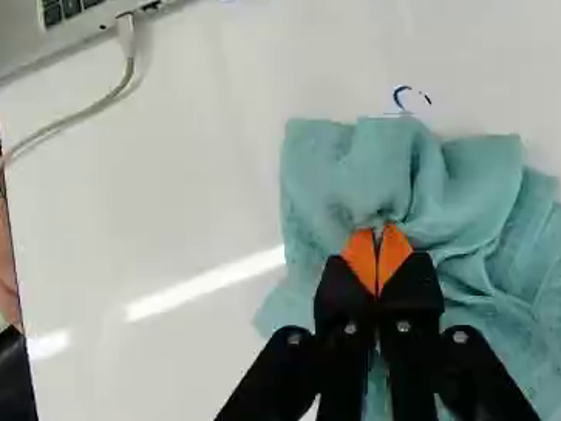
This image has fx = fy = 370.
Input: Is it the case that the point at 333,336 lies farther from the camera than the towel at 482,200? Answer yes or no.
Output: No
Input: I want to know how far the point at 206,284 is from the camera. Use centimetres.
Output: 25.8 centimetres
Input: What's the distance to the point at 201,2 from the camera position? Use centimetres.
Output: 29.5 centimetres
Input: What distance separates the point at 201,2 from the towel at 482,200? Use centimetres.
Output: 25.8 centimetres
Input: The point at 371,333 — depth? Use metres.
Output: 0.128 metres
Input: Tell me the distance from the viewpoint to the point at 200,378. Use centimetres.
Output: 25.0 centimetres
